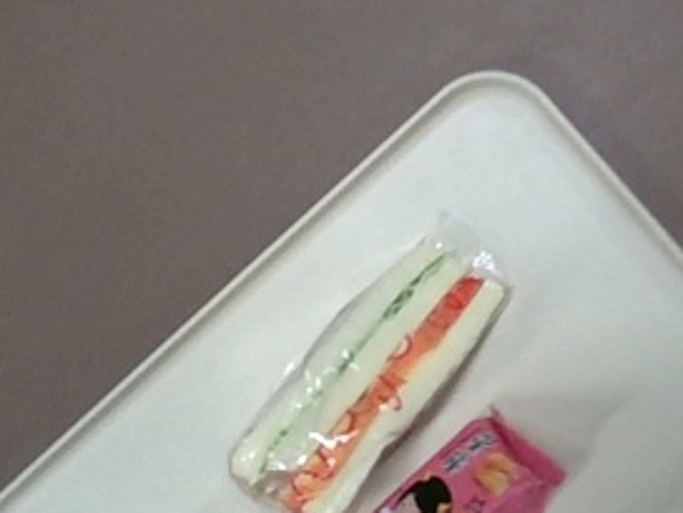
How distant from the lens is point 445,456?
43.4 cm

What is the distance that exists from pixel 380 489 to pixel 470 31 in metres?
0.220

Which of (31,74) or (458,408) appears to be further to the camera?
(31,74)

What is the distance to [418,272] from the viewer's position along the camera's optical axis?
0.440 m

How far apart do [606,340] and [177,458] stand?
0.215 m

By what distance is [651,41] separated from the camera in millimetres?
432

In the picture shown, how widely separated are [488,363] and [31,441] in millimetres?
231

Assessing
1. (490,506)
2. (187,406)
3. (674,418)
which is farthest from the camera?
(187,406)

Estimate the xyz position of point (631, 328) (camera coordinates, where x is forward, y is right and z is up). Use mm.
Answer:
(436, 135, -33)

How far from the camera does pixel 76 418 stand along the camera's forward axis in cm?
49.4

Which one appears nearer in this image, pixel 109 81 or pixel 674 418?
pixel 674 418

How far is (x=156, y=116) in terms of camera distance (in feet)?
1.583

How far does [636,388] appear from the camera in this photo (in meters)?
0.436

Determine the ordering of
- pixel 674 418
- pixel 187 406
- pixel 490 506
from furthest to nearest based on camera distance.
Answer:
pixel 187 406 > pixel 674 418 > pixel 490 506

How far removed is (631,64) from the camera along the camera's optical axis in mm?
435

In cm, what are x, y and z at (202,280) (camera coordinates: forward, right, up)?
(48.0, -6.6, -1.2)

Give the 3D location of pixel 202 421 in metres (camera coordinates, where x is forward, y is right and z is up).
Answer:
(0.478, -0.066, -0.080)

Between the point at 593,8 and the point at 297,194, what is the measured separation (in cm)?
16.3

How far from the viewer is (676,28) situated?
430 millimetres

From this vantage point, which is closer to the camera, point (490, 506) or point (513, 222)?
point (490, 506)

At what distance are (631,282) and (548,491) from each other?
104mm

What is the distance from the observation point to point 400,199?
0.457m

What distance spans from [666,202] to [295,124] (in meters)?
0.178
